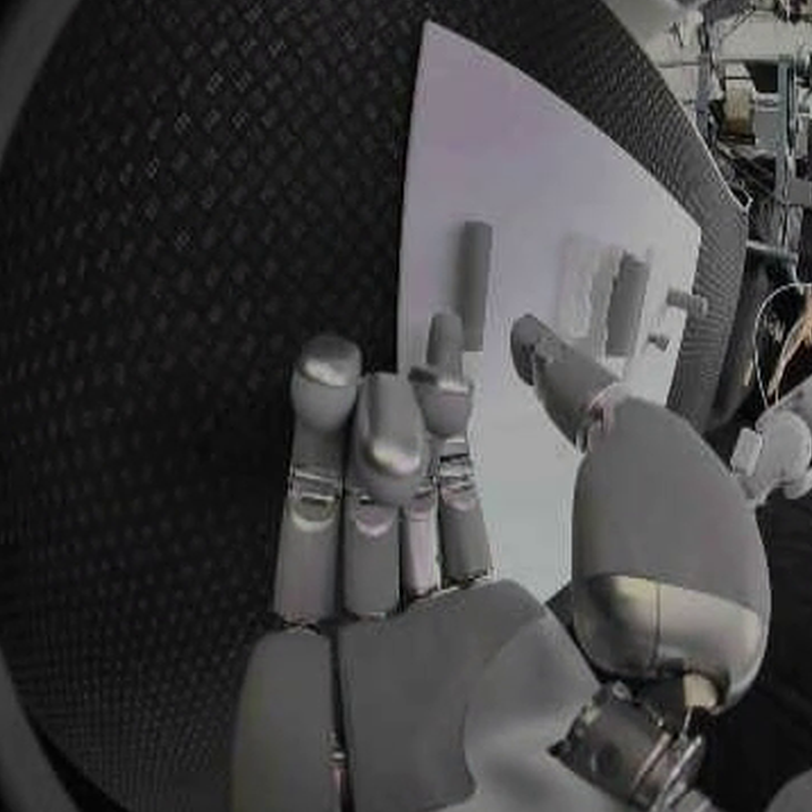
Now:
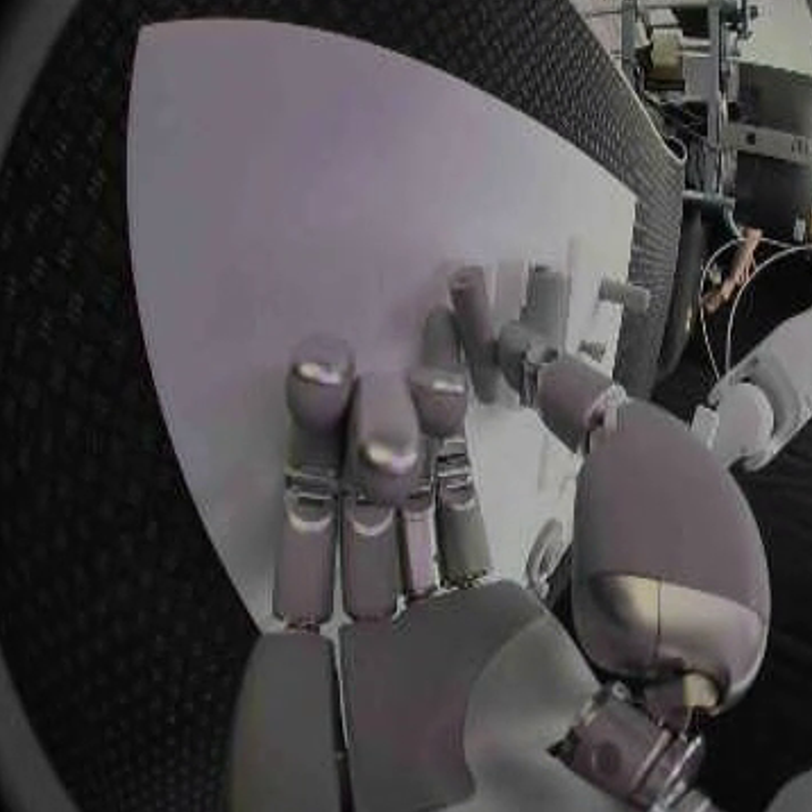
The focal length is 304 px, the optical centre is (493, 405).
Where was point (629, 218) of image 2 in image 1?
[692, 246]
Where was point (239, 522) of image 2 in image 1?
[416, 352]
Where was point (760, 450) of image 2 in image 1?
[800, 476]
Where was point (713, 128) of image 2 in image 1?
[780, 182]
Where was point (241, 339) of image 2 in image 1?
[454, 229]
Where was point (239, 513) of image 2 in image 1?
[419, 345]
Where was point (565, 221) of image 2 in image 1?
[645, 234]
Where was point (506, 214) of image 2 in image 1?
[607, 216]
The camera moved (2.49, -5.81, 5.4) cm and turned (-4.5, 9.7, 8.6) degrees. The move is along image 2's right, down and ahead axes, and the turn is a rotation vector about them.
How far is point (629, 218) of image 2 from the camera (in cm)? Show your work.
Match in image 1: (692, 246)
Lens distortion: too large to triangulate
Depth ≈ 29.0 cm
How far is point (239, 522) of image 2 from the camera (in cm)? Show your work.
Match in image 1: (416, 352)
Lens distortion: too large to triangulate
Depth ≈ 8.3 cm
